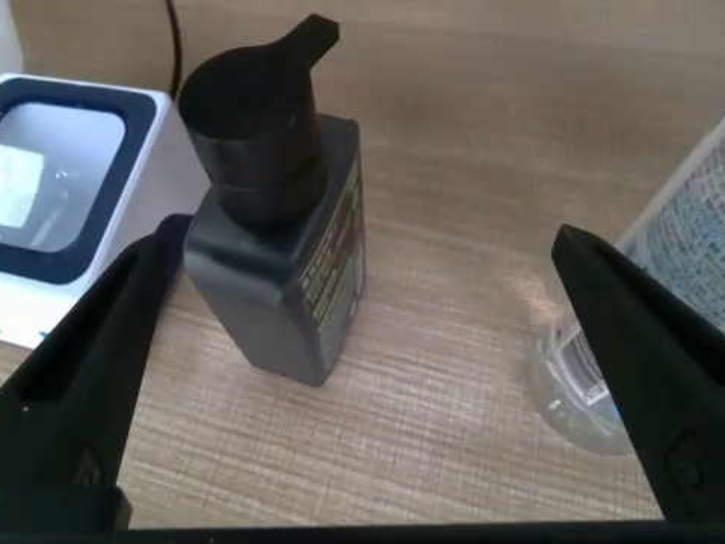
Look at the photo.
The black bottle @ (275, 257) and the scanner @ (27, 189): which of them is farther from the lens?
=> The scanner.
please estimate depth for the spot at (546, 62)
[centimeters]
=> ~30 centimeters.
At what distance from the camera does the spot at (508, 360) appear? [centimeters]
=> ~22 centimeters.
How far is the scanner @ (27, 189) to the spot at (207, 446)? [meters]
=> ~0.13 meters.
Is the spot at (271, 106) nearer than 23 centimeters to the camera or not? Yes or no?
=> Yes.
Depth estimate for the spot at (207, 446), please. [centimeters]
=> ~20 centimeters.
